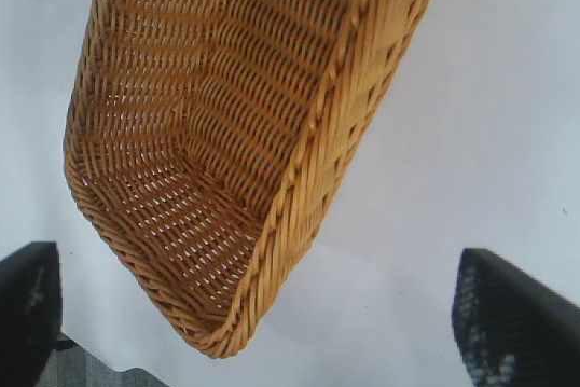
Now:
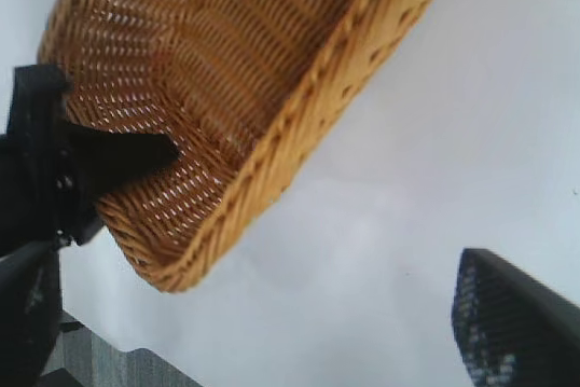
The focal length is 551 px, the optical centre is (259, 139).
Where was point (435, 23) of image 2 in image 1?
[425, 44]
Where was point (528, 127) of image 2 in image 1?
[519, 147]
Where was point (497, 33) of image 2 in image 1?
[487, 55]
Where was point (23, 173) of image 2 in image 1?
moved
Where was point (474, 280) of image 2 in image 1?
on the gripper
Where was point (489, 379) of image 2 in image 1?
on the gripper
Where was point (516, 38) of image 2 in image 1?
[506, 59]
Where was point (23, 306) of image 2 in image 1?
on the gripper
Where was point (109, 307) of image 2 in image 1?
[103, 327]
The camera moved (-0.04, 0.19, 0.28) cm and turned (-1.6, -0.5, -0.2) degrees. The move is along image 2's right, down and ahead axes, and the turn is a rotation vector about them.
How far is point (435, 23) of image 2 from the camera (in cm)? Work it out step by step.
Match in image 1: (425, 44)
Lens distortion: small
Without the rotation = (425, 44) rotated by (1.6, 0.5, 0.2) degrees = (432, 28)
Shift in y = 28 - 23 = 5 px, too small to triangulate
Depth by eye ~ 27.4 cm
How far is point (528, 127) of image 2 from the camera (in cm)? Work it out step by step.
Match in image 1: (519, 147)
Lens distortion: small
Without the rotation = (519, 147) rotated by (1.6, 0.5, 0.2) degrees = (525, 133)
Shift in y = 133 - 127 = 6 px, too small to triangulate
Depth by eye ~ 24.8 cm
